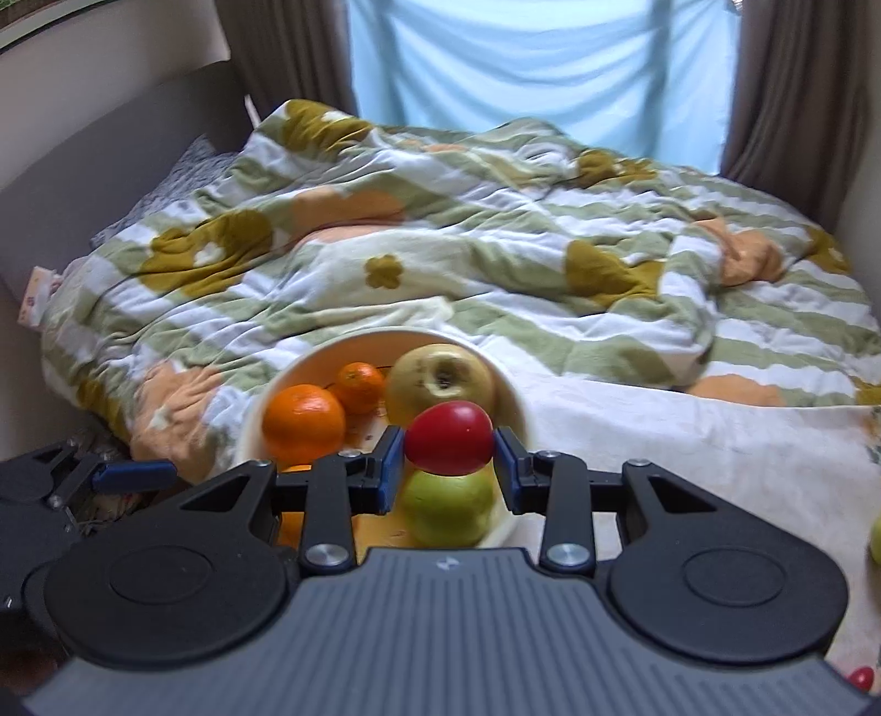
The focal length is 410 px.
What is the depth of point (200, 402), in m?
0.557
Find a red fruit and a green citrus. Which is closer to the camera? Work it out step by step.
Red fruit: at (449, 438), depth ~ 13.0 cm
Green citrus: at (447, 507), depth ~ 19.8 cm
Compare the depths: 13.0 < 19.8
Closer: red fruit
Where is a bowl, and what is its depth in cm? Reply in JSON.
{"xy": [259, 408], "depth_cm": 27.0}
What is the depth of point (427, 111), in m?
1.320
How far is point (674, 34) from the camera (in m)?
0.860
